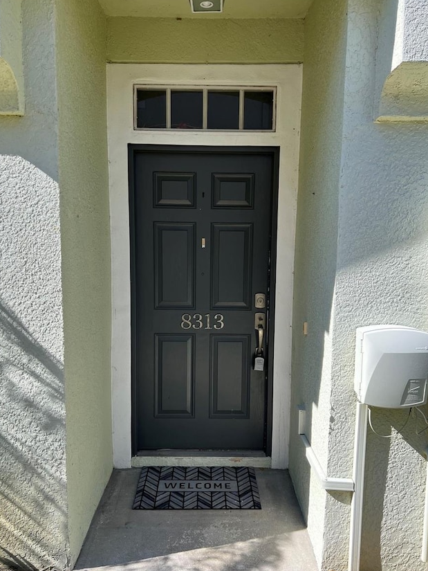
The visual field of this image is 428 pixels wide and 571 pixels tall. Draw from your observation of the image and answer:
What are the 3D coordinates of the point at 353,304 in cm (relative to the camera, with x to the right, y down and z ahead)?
(75, 10, 234)

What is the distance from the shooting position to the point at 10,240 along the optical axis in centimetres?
227

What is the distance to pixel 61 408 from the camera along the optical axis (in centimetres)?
234

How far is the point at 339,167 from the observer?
2.31 meters

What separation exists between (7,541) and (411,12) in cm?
340

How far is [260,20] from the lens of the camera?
303 cm

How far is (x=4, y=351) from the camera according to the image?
2.32 metres

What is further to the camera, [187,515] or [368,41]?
[187,515]

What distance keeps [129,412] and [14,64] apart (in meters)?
2.41

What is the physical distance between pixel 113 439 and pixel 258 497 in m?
1.17

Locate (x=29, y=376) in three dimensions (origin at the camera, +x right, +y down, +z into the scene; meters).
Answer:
(-0.99, 0.49, 2.33)

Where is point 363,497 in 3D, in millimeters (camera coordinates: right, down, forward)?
(828, 1176, 2408)

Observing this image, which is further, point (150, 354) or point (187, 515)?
point (150, 354)

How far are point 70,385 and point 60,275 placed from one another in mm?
628

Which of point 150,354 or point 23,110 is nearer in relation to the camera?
point 23,110

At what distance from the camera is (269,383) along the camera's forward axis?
3.36 m

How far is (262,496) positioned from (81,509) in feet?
4.02

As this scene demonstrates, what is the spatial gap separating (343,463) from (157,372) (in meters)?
1.57

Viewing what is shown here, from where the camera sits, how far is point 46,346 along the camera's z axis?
2311 millimetres

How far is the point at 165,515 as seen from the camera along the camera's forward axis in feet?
9.41

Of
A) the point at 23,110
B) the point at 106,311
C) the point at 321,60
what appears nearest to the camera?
the point at 23,110

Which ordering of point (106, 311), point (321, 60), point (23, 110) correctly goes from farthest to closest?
point (106, 311), point (321, 60), point (23, 110)

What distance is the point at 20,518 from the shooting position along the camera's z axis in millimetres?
2399
